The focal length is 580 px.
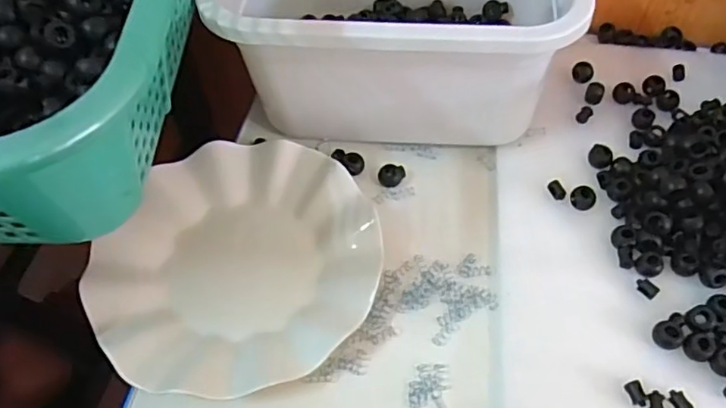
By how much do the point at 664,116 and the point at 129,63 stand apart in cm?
40.1

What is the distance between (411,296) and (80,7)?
10.00 inches

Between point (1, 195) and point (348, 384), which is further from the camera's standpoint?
point (348, 384)

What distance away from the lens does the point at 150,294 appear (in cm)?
38.4

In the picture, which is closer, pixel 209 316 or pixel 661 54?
pixel 209 316

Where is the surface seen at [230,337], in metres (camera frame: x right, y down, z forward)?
(-0.082, 0.084, 0.364)

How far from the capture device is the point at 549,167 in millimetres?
429

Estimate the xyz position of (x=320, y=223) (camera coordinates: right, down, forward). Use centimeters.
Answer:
(-2.9, 1.4, 40.9)

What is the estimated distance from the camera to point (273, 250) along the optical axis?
0.41 m

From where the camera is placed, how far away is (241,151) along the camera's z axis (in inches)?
17.17

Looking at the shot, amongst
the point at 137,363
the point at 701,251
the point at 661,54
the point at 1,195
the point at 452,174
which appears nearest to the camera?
the point at 1,195

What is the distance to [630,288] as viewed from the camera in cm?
36.9

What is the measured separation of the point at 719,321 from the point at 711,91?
0.22 metres

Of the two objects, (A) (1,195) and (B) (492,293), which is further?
(B) (492,293)

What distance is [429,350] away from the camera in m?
0.36

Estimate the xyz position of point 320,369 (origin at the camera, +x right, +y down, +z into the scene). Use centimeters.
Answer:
(-2.5, 10.2, 35.3)

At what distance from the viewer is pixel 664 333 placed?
1.132ft

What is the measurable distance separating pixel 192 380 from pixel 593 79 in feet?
1.25

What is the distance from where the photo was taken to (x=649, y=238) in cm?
38.0

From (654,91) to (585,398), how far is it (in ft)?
0.90

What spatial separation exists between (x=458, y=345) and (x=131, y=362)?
19.5 centimetres

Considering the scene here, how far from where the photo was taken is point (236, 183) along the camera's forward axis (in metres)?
0.43

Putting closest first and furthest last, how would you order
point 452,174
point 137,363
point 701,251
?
point 137,363 < point 701,251 < point 452,174
